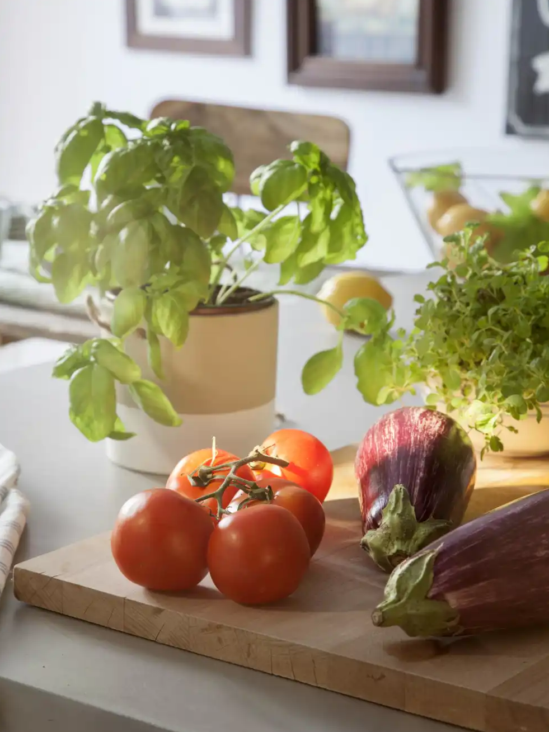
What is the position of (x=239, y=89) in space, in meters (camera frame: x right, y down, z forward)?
(-0.13, -1.06, 4.18)

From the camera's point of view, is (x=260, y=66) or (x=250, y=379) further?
(x=260, y=66)

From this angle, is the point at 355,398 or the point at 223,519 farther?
the point at 355,398

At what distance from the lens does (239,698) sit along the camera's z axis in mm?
642

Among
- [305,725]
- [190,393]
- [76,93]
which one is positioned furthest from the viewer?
[76,93]

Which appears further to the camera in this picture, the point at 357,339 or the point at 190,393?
the point at 357,339

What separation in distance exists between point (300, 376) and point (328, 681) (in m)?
0.76

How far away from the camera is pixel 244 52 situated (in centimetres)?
409

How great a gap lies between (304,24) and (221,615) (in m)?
3.44

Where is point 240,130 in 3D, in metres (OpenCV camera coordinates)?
(-0.09, -0.61, 2.80)

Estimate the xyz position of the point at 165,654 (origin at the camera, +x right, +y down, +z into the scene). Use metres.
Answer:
(-0.07, 0.18, 0.69)

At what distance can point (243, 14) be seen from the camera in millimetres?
4046

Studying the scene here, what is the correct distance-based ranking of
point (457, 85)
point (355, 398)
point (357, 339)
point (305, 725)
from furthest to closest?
1. point (457, 85)
2. point (357, 339)
3. point (355, 398)
4. point (305, 725)

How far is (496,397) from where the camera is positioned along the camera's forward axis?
948 millimetres

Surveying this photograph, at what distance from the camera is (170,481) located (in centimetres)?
83

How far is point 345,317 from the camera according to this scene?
1.02 meters

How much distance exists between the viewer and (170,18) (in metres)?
4.29

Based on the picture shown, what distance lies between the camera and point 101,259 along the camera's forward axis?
2.99 feet

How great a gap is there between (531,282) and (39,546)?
0.48m

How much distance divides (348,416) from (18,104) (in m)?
4.12

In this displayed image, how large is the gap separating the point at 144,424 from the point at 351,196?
0.93ft

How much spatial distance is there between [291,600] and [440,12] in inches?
124

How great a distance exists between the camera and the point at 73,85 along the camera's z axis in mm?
4761
